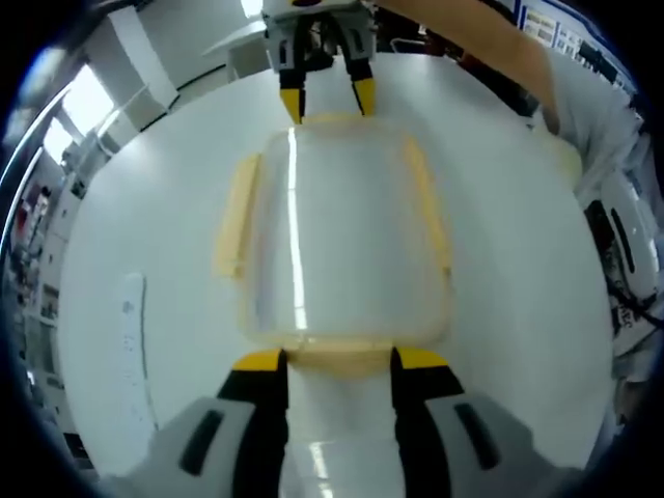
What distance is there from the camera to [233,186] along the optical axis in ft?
0.663

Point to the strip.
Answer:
(133, 342)

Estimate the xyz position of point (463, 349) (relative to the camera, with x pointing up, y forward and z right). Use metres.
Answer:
(-0.070, 0.124, 0.090)

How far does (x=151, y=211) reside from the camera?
21.6 cm

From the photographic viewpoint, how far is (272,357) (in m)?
0.094

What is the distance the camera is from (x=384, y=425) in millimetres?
111

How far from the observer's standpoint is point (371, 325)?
0.137m

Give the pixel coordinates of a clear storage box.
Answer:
(337,228)

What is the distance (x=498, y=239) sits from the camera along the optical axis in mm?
151

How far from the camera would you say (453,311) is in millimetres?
134

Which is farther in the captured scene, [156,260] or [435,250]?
[156,260]

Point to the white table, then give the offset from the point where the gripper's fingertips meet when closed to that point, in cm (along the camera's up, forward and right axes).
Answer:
(519, 311), offset (0.0, 0.1, 15.1)

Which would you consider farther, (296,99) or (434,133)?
(434,133)

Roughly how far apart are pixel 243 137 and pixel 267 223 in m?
0.153

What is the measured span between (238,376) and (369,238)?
12.5cm

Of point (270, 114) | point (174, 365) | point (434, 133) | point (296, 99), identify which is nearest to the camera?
point (174, 365)

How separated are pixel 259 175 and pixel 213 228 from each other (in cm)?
7.0

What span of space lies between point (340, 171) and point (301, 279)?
0.335 feet

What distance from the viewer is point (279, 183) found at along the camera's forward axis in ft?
0.632

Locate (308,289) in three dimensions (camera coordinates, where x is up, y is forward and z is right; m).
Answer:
(-0.028, 0.151, -0.019)
